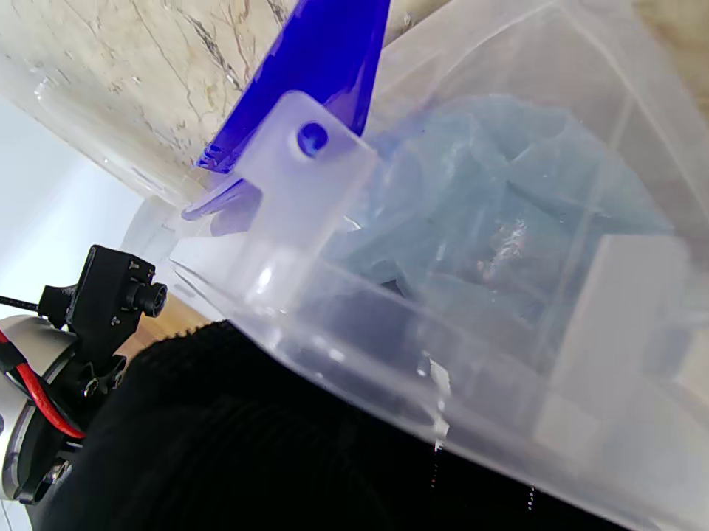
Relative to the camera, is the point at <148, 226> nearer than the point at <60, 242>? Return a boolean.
True
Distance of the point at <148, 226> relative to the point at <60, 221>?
23.4 inches
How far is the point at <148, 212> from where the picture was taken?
41.3 inches
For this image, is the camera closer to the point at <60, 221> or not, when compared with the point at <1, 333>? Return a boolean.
False
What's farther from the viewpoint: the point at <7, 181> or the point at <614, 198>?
The point at <7, 181>
